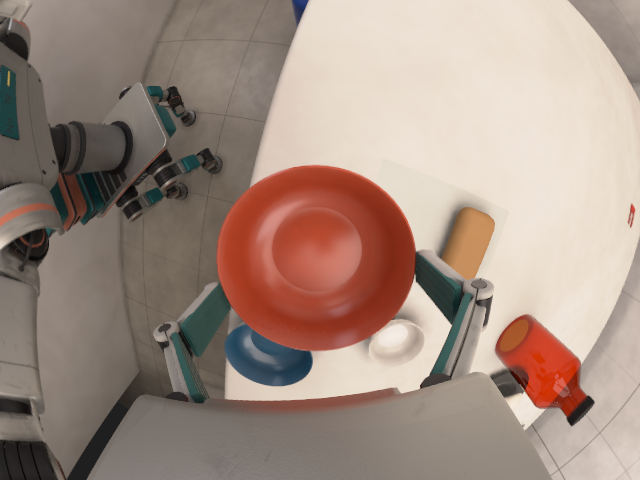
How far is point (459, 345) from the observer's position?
72mm

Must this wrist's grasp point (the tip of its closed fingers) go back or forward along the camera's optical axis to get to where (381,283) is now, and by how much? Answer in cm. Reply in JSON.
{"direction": "forward", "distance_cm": 2.7}

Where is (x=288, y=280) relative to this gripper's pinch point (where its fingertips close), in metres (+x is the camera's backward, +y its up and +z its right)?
(-0.043, -0.005, -0.027)

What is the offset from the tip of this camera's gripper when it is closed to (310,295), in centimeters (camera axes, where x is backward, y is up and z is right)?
(-4.6, -1.9, -0.7)

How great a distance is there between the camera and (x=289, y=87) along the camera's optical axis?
31.9 centimetres

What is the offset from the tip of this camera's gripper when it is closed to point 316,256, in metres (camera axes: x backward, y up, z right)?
(-0.037, 0.017, -0.002)

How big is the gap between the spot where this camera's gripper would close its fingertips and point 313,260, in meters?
0.040

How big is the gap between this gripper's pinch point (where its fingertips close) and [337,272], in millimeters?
44

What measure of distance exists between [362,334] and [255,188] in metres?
0.136

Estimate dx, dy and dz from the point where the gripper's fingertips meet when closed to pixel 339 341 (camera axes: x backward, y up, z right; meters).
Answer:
(-0.016, -0.052, 0.017)

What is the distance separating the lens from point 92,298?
1.046 m

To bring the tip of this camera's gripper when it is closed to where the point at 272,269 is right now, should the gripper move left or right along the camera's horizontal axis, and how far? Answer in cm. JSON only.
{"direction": "left", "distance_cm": 4.0}

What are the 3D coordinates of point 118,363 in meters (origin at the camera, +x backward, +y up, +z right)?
(-1.322, -1.010, -1.648)

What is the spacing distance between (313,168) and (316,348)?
137 millimetres

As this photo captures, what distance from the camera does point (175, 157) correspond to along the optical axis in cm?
114.8

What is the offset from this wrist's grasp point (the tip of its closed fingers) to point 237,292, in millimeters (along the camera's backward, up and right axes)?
(-10, -10, -63)

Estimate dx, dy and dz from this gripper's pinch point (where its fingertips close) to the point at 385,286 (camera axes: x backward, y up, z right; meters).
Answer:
(-0.022, -0.007, 0.055)

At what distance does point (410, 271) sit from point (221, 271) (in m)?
0.136

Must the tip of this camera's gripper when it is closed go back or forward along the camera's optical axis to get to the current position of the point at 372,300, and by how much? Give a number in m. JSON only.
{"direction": "forward", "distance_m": 0.028}

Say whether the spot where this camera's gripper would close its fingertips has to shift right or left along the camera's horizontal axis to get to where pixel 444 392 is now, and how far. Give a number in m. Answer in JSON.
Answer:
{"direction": "right", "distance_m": 0.028}
